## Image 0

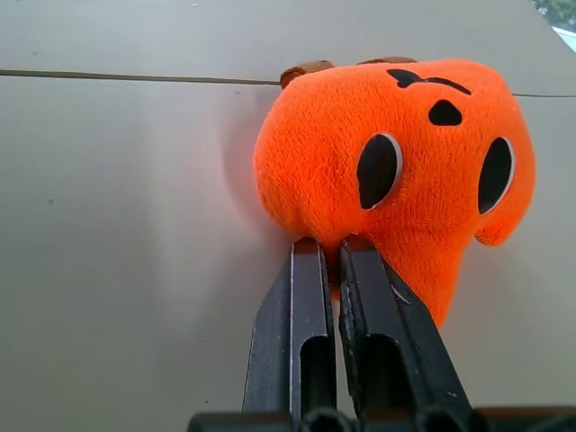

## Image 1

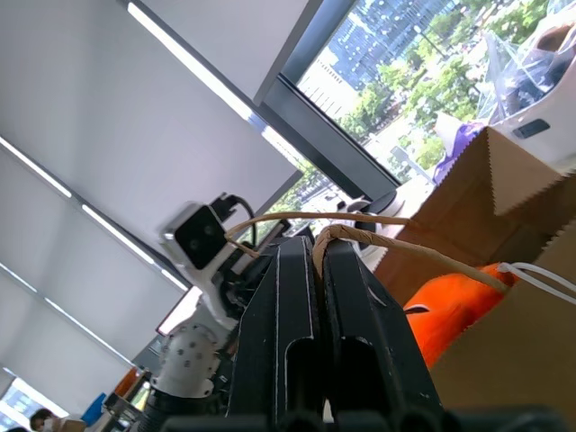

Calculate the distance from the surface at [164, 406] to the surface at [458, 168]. 12.8 in
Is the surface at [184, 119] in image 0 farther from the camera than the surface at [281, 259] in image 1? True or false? true
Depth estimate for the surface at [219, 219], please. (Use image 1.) 11.2 in
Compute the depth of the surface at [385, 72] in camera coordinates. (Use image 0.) 4.1 in
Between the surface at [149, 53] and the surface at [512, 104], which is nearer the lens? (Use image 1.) the surface at [512, 104]
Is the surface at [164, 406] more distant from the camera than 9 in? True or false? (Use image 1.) true
